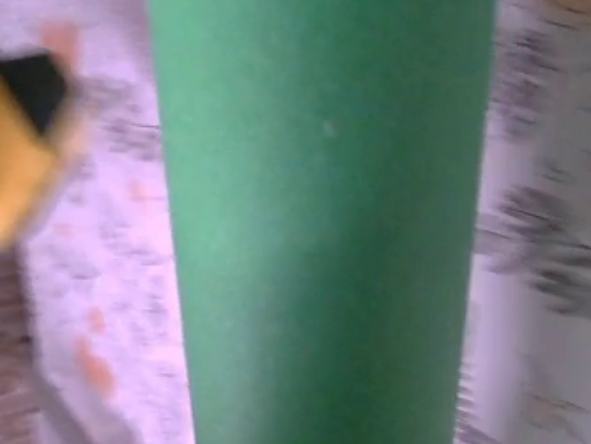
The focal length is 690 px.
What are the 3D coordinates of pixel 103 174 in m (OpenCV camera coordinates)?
(-0.103, -0.025, 0.381)

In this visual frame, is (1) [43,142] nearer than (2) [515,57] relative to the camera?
No

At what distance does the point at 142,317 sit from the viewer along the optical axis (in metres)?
0.368

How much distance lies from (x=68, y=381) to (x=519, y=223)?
46.3cm

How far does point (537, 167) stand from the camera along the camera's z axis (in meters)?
0.147

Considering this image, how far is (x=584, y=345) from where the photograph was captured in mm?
141

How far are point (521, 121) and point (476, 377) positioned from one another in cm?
6.4

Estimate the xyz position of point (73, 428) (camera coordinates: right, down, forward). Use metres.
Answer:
(-0.181, 0.169, 0.552)

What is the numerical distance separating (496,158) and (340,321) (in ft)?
0.408

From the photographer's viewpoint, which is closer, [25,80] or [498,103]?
[498,103]

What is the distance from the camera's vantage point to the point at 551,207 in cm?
14.5

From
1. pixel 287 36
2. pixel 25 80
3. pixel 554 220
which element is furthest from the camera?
pixel 25 80

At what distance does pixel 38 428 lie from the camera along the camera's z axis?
0.675 metres

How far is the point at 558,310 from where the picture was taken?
0.146m

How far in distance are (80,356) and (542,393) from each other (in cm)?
40.3

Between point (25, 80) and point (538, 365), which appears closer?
point (538, 365)

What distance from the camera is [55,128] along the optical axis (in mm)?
201

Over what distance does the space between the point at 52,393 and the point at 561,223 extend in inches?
21.50

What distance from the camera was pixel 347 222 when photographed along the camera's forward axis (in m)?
0.039

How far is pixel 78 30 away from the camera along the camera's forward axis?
1.232 feet

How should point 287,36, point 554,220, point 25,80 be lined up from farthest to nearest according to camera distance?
point 25,80
point 554,220
point 287,36

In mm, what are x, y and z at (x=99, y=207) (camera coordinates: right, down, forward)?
(-110, -7, 398)

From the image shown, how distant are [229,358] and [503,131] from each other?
0.124 metres
